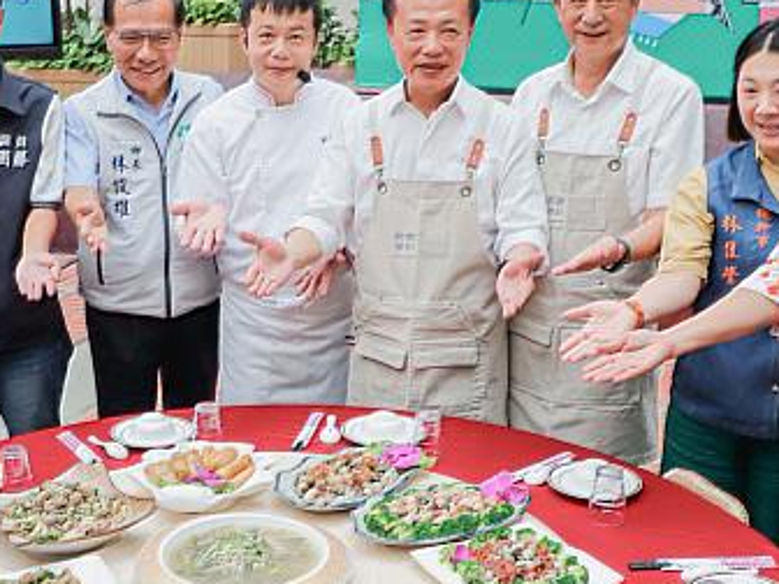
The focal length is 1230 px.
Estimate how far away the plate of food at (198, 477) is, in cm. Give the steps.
Edges: (123, 490), (261, 459)
True size ~ 33.4 cm
Size in the image = sqrt((261 - 123)**2 + (490 - 459)**2) = 141 px
Distance from the camera = focal length * true size / size in the image = 1230 * 33.4 / 141 = 291.4 cm
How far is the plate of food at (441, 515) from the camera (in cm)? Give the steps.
Edges: (356, 530), (529, 497)
True size ~ 38.0 cm
Size in the image = sqrt((529 - 356)**2 + (530 - 497)**2) = 176 px
Distance from the camera = focal length * true size / size in the image = 1230 * 38.0 / 176 = 265.6 cm
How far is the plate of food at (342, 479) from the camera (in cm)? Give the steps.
Edges: (275, 491), (429, 460)
True size ~ 36.7 cm
Size in the image = sqrt((429 - 275)**2 + (491 - 460)**2) = 157 px
Distance from the camera = focal length * true size / size in the image = 1230 * 36.7 / 157 = 287.5 cm
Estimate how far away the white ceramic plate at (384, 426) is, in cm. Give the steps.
Edges: (341, 428), (417, 428)
True size ~ 20.0 cm
Size in the image = 417 - 341 = 76 px
Distance from the camera = focal length * true size / size in the image = 1230 * 20.0 / 76 = 323.7 cm
